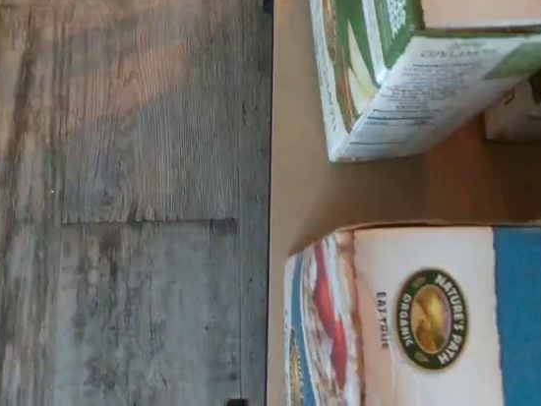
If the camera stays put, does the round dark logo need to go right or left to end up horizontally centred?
left
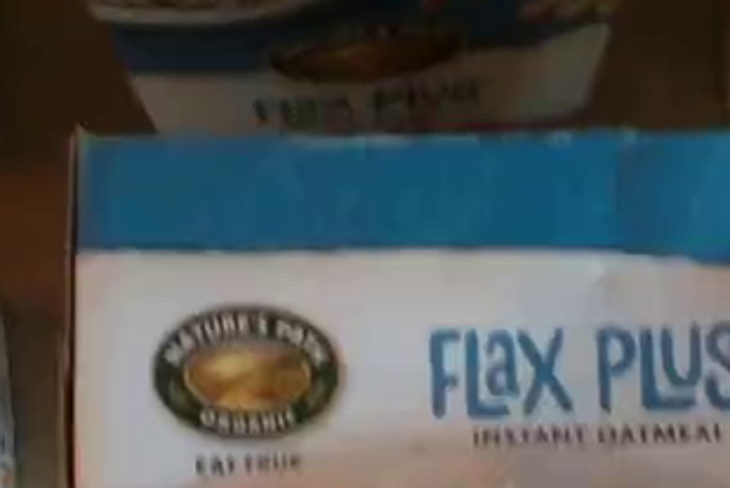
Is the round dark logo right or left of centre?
left
